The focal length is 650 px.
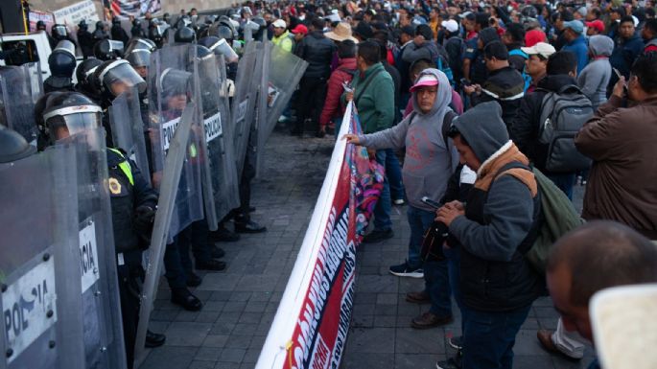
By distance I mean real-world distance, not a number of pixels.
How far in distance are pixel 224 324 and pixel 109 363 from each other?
5.39ft

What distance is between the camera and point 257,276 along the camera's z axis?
564cm

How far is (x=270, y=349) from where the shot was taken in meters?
1.99

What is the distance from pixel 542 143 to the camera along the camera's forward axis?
4617 mm

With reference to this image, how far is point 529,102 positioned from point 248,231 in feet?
10.5

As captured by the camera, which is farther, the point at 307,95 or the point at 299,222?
the point at 307,95

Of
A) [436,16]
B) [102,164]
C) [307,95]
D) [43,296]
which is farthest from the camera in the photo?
[436,16]

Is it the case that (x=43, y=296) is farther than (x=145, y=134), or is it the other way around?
(x=145, y=134)

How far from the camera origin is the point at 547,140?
14.9ft

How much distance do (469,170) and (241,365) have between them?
2.00m

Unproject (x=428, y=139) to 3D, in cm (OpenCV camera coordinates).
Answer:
(66, -30, 426)

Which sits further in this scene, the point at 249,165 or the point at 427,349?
the point at 249,165

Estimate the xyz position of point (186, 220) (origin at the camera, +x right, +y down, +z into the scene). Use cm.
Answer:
(-110, 28, 500)

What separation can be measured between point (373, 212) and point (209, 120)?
1.79m

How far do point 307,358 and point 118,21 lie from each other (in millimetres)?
19182

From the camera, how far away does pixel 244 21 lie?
16.2 meters

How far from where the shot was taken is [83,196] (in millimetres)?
2904

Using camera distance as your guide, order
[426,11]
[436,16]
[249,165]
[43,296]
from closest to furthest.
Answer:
[43,296]
[249,165]
[436,16]
[426,11]

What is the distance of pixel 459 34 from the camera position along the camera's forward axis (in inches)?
493

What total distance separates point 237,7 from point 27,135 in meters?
20.8

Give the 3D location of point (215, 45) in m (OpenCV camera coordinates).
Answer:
(-1.22, -1.50, 7.00)

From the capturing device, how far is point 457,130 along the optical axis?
3021 millimetres

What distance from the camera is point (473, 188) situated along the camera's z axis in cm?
299
